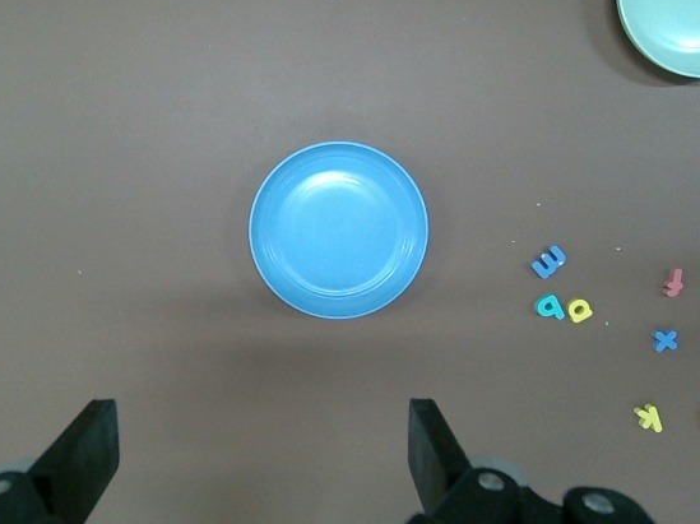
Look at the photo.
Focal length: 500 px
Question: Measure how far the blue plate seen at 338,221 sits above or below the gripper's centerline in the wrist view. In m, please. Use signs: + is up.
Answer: 0.030

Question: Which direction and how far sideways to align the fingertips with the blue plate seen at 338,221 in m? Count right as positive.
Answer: 0.058

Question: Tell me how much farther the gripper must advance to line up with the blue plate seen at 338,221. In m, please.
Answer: 0.402

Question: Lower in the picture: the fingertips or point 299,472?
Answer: point 299,472

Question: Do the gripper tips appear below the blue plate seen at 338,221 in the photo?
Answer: yes

